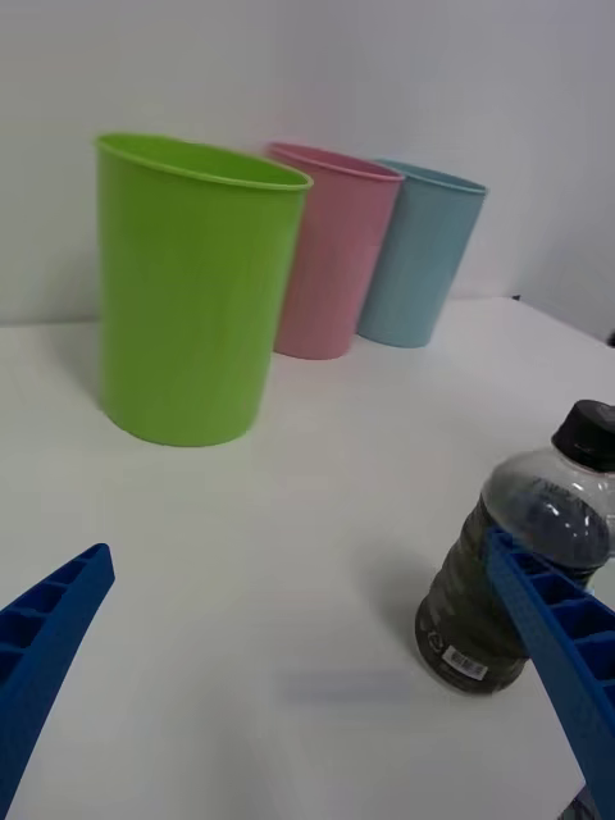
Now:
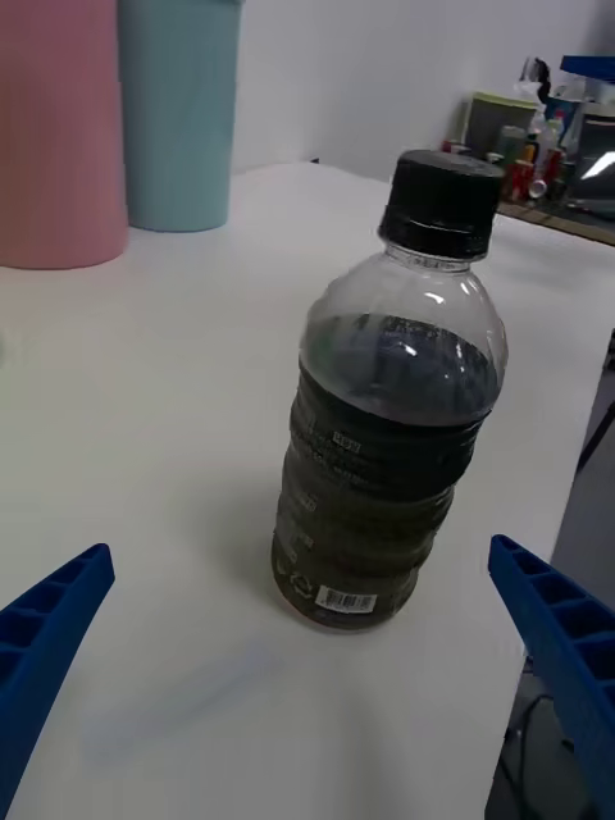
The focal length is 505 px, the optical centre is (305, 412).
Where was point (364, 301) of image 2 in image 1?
[532, 475]
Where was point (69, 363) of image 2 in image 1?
[301, 433]
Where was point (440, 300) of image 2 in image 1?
[581, 489]
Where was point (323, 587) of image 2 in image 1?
[451, 647]
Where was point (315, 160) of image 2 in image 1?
[517, 297]
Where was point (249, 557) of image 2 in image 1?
[399, 612]
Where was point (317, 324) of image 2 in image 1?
[498, 478]
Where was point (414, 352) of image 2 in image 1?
[557, 513]
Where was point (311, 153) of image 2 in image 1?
[518, 290]
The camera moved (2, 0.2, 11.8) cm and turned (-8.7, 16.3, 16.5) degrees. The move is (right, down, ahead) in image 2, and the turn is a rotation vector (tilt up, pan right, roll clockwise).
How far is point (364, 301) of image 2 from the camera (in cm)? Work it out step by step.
In image 1: (532, 475)
Lens distortion: small
With the camera's turn undone = (532, 475) rotated by (8.7, -16.3, -16.5) degrees = (374, 355)
Shift in y = 355 - 301 = 54 px
Pixels from centre = 355 - 412 = -57 px
Depth = (focal length · move down - pixels from centre · move ahead) / shift = (505 · 0.2 - (-57) · 11.8) / 54 = (101 - (-672.6)) / 54 = 773.6 / 54 = 14.3 cm
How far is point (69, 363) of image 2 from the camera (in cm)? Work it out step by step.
In image 1: (301, 433)
Lens distortion: small
With the camera's turn undone = (301, 433) rotated by (8.7, -16.3, -16.5) degrees = (150, 378)
Shift in x = 150 - 69 = 81 px
Pixels from centre = 150 - 305 = -155 px
Depth = (focal length · move right - pixels from centre · move ahead) / shift = (505 · 2 - (-155) · 11.8) / 81 = (1010 - (-1829)) / 81 = 2839 / 81 = 35.0 cm
